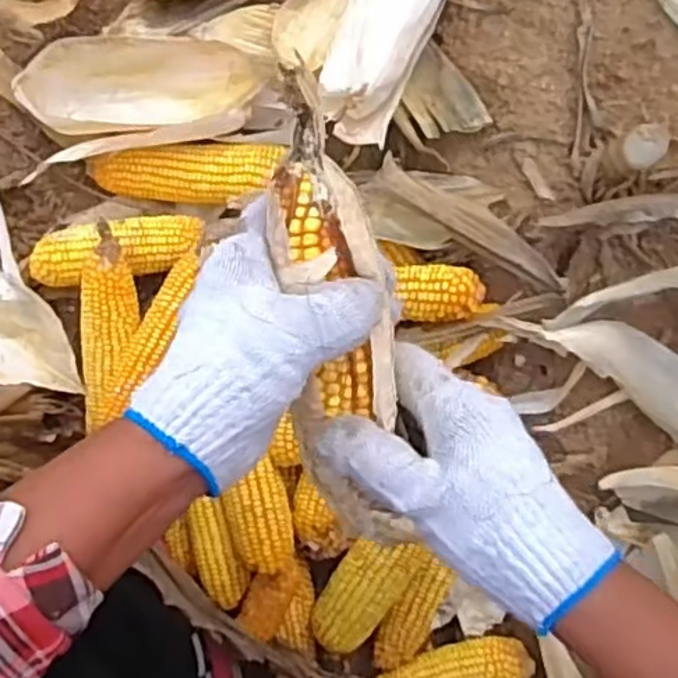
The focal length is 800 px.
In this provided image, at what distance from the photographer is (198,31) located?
696mm

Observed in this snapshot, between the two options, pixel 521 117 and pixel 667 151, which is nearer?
pixel 667 151

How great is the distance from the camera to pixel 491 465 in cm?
34.9

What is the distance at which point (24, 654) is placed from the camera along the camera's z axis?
0.316 metres

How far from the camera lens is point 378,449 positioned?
0.363 m

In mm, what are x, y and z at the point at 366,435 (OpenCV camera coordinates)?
(12, 43, 365)

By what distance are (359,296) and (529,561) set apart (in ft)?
0.418

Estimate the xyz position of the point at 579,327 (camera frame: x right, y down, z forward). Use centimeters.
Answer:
(18.3, -1.0, 63.4)

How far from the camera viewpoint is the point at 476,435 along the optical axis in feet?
1.158

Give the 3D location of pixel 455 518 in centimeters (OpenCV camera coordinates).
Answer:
(4.8, 7.5, 34.9)

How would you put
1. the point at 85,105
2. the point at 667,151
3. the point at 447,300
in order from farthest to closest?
the point at 85,105 > the point at 447,300 > the point at 667,151

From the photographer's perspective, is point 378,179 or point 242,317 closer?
point 242,317

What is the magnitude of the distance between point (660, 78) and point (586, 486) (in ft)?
1.106

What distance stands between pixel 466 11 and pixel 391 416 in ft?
1.456

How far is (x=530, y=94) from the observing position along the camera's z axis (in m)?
0.667

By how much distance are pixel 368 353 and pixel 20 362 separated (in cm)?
44.4

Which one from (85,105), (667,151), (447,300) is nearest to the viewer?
(667,151)

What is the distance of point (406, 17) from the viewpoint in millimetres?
625

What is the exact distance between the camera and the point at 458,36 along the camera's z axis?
67.8 cm

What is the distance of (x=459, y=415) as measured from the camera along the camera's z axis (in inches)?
14.12

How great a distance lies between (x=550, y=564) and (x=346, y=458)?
0.305 feet

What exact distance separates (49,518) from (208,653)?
405 mm

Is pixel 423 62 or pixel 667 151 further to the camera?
pixel 423 62
